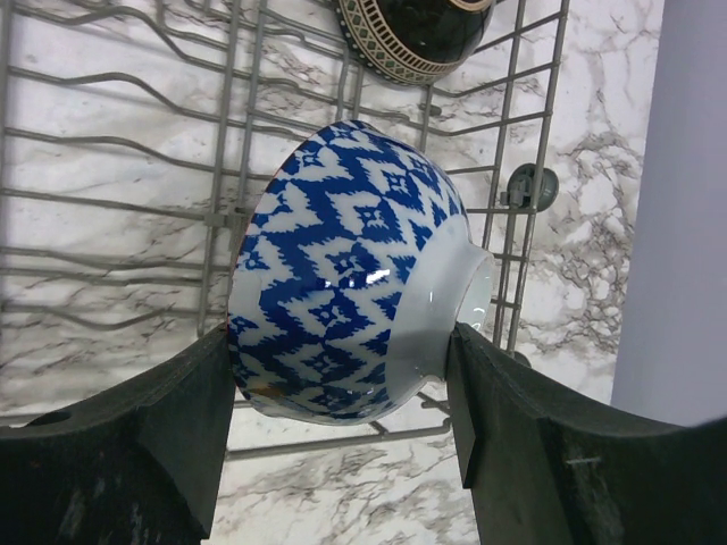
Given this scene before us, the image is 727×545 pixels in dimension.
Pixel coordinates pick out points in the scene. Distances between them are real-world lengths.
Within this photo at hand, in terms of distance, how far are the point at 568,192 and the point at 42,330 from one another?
0.421m

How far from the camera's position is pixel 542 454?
0.250 feet

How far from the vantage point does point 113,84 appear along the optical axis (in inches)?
9.15

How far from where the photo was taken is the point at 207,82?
25.4 cm

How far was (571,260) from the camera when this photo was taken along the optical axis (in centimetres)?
43.4

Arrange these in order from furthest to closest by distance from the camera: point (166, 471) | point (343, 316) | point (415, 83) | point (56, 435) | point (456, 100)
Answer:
point (456, 100), point (415, 83), point (343, 316), point (166, 471), point (56, 435)

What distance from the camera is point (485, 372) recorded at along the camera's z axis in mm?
109

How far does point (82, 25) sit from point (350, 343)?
225 millimetres

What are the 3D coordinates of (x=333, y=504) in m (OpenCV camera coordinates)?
(-0.025, 0.173, 0.335)

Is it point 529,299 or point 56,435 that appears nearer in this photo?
point 56,435

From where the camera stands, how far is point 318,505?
329 mm

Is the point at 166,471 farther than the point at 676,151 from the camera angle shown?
No

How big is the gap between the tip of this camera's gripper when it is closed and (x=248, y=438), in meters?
0.187

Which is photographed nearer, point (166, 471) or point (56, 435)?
point (56, 435)

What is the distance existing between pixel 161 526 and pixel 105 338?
0.621 feet

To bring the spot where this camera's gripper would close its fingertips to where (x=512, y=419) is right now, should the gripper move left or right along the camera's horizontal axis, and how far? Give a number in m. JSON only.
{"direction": "right", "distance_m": 0.036}

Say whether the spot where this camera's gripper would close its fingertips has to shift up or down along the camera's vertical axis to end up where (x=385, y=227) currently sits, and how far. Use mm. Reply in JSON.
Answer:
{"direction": "up", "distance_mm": 33}

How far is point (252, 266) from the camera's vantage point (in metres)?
0.120

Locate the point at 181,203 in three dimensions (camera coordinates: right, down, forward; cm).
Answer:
(-10.7, -4.2, 25.6)

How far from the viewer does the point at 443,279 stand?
5.22 inches

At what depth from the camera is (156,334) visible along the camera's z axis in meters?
0.260

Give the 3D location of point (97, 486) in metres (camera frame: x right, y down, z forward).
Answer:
(-0.043, 0.033, 0.069)

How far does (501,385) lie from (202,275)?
0.214 meters

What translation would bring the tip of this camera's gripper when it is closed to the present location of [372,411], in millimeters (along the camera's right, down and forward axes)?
(7, 24, -7)

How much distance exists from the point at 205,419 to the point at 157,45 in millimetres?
218

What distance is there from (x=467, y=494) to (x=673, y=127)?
433 mm

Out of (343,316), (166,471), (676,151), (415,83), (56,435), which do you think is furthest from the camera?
(676,151)
